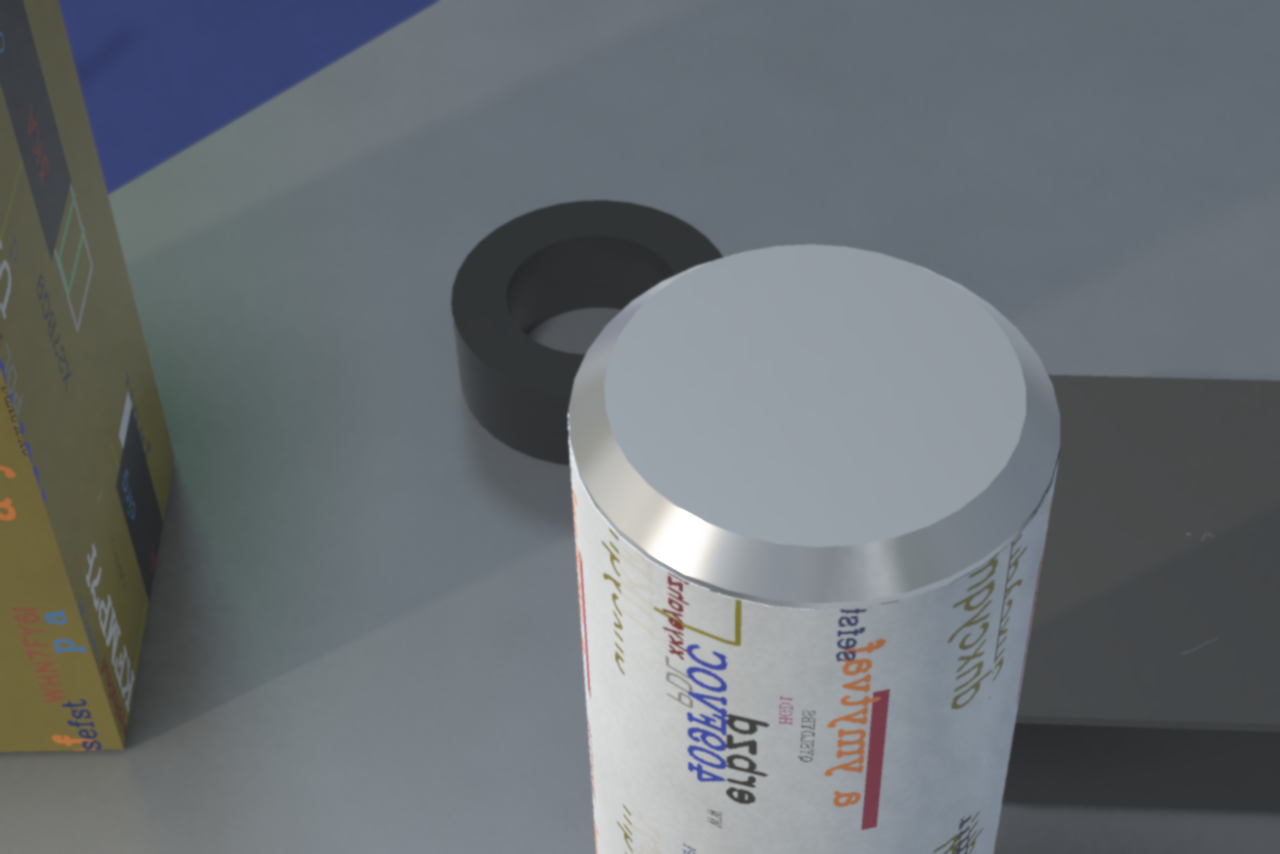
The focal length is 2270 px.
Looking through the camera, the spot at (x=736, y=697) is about 242 millimeters away.
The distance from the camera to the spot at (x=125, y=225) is 465 millimeters.
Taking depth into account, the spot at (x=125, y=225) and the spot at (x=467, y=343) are 95 millimeters apart.
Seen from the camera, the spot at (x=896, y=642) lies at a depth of 234 millimeters.
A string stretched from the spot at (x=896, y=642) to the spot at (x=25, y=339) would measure 148 millimeters.
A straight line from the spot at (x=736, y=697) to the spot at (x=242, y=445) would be 201 millimeters long.
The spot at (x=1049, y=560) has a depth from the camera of 369 millimeters.
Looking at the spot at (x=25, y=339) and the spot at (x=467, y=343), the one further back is the spot at (x=467, y=343).
